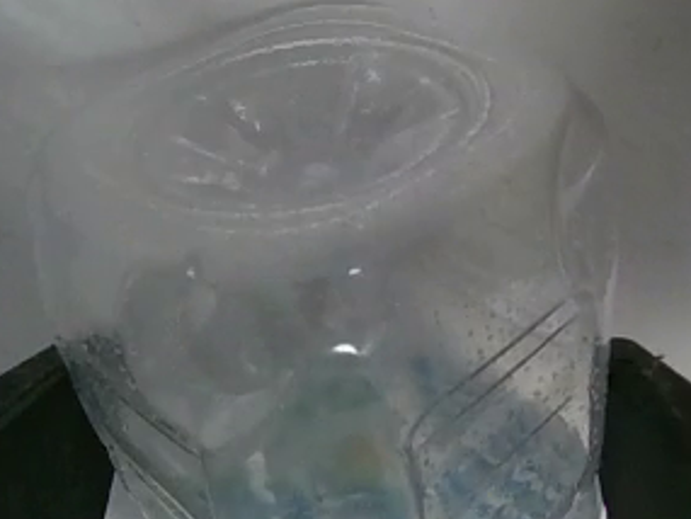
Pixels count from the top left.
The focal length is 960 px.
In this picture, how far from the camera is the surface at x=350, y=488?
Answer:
I'd say 14.5cm.
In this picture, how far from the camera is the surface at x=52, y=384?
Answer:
I'd say 11.9cm.
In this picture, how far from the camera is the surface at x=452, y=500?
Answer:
I'd say 14.6cm.
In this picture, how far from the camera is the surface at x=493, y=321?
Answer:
I'd say 16.1cm.
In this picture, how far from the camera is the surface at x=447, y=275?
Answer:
I'd say 15.6cm.
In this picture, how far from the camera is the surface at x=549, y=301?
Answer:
I'd say 17.2cm.
